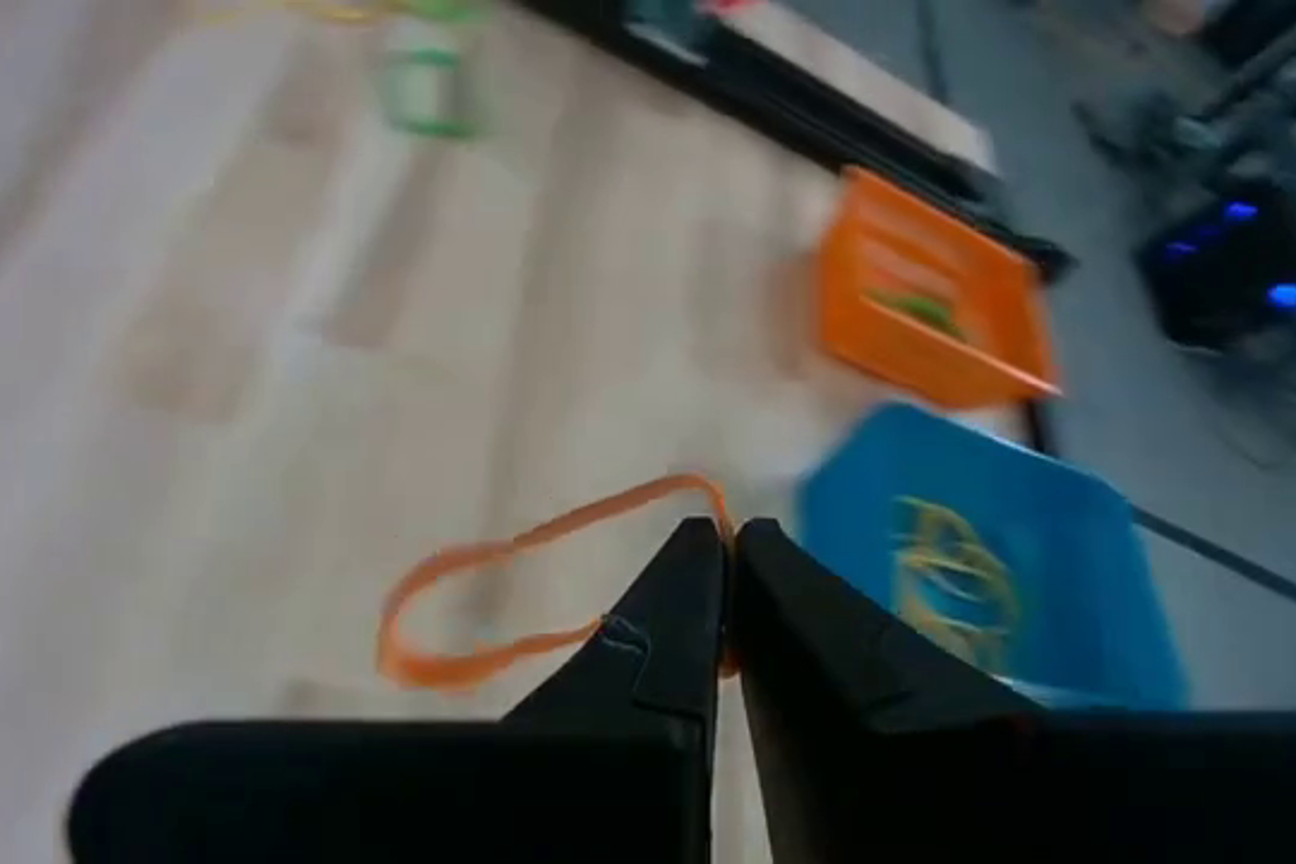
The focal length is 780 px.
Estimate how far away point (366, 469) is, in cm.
29.4
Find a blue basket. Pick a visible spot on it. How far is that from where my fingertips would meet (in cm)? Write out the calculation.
Where the fingertips would meet: at (738, 557), depth: about 10.9 cm
Blue basket: at (980, 536), depth: about 45.2 cm
Ahead = object depth - fingertip depth = 45.2 - 10.9 = 34.3 cm
Right of the fingertips: about 17.4 cm
Down from the fingertips: about 4.7 cm
Straight-line distance = sqrt(ahead^2 + right^2 + down^2) = sqrt(34.3^2 + 17.4^2 + 4.7^2) = 38.7 cm
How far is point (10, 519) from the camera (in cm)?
23.2
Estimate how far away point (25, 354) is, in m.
0.25
